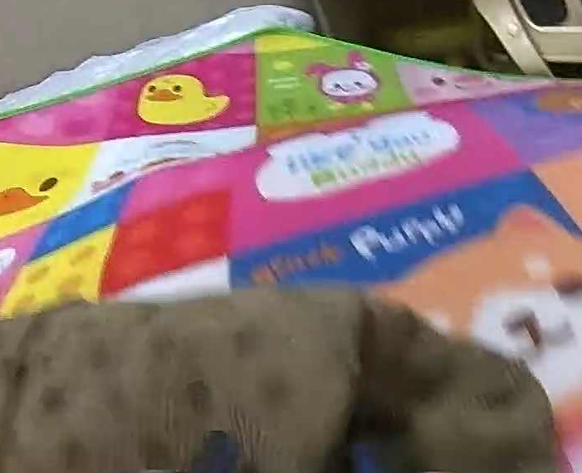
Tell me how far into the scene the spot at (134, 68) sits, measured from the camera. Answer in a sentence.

The distance from the camera to the spot at (134, 68) is 108.7 cm.

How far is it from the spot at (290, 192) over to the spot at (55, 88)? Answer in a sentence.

The spot at (290, 192) and the spot at (55, 88) are 107.3 cm apart.

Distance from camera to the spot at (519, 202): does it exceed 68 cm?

No

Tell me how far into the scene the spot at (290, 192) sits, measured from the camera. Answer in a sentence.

The camera is separated from the spot at (290, 192) by 41.1 cm.

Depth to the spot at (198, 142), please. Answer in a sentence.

The z-distance from the camera to the spot at (198, 142) is 67.6 cm.

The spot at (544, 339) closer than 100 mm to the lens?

No

